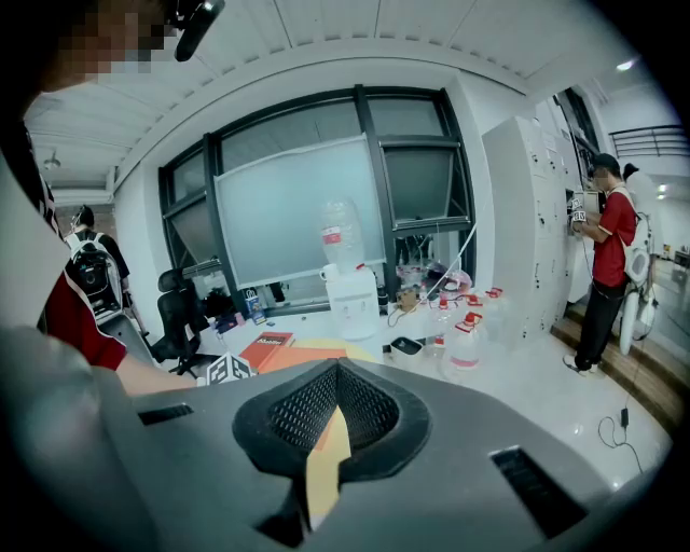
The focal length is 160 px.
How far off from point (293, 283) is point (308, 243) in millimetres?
488

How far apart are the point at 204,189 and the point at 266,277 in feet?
3.903

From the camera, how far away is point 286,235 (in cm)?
149.5

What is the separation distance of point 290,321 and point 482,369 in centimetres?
165.2

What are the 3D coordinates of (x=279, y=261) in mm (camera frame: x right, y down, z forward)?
(-632, -164, 1563)

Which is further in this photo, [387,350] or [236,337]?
[236,337]

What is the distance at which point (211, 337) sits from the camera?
58.54 inches

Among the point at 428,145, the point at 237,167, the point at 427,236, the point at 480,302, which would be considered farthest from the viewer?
the point at 427,236

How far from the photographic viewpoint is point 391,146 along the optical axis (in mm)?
1188

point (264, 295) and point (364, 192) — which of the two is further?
point (264, 295)

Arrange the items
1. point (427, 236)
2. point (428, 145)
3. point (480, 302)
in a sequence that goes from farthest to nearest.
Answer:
point (427, 236)
point (428, 145)
point (480, 302)

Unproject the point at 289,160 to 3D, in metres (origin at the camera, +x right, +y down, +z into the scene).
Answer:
(-0.503, -1.103, 1.296)

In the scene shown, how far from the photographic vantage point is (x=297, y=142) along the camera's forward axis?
1333mm

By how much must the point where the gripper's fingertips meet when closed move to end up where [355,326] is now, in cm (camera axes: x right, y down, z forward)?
(8.7, 27.0, 95.7)

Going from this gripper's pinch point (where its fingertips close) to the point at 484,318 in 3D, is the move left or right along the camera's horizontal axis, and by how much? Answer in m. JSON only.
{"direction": "right", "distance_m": 0.984}

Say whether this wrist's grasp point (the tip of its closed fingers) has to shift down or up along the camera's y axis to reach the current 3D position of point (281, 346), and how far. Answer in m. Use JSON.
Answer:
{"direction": "down", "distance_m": 0.190}

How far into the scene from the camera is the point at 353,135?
1320mm

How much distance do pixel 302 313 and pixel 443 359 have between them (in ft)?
4.382

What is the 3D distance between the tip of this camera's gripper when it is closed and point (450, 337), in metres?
1.164

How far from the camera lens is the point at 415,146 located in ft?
3.911

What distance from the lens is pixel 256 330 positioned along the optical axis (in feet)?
4.796

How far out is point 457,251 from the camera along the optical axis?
5.439ft

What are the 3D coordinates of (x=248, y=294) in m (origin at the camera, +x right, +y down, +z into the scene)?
(-0.967, 0.173, 1.531)

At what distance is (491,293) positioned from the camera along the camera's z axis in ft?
3.612

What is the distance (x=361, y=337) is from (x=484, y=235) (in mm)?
1440

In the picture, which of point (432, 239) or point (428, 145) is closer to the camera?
point (428, 145)

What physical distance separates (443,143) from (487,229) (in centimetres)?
89.9
